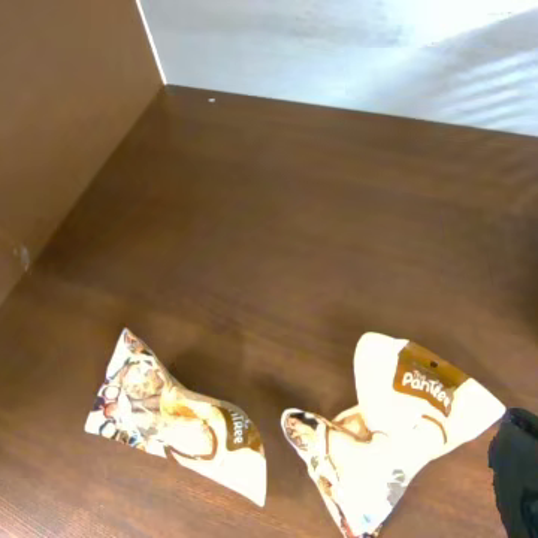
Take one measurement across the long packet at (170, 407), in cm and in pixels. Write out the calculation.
Real size ≈ 18.0 cm
Endpoints: (105, 380), (262, 447)
Size in the image = √((262 − 105)² + (447 − 380)²) = 171 px
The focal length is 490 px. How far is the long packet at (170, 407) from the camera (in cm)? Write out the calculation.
Depth = focal length × real size / size in the image = 490 × 18.0 / 171 = 51.6 cm
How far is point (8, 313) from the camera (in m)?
0.659
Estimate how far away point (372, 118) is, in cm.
74.9
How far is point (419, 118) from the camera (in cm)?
73.2
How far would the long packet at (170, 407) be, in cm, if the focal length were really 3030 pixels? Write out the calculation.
Depth = focal length × real size / size in the image = 3030 × 18.0 / 171 = 318.9 cm
